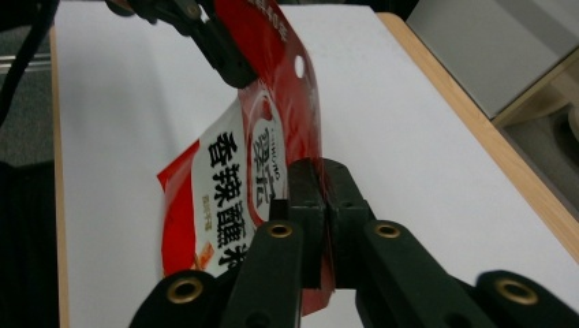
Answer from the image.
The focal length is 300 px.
Please tell me whether point (439, 141) or point (273, 176) is farther from the camera. Tell me briefly. Out of point (439, 141) and point (273, 176), the one further from the camera is point (439, 141).
Given point (387, 104) and point (510, 137), return the one farther from the camera. Tell me briefly. As for point (387, 104) and point (510, 137), the farther away is point (510, 137).
What's the length of the vector from point (251, 182) to point (157, 313), in cm? Tell me briefly. The segment joining point (251, 182) and point (157, 313) has a length of 12.9 cm.
